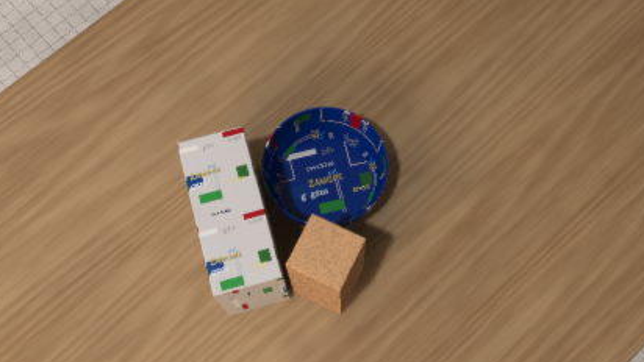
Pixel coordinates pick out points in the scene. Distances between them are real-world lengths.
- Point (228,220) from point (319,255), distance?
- 81 millimetres
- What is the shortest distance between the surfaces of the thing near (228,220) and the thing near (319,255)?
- 5 millimetres
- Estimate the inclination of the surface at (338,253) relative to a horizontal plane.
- 0°
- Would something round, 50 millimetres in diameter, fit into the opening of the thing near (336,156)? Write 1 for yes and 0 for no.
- 1
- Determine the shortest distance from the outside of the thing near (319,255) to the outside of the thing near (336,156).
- 8 millimetres
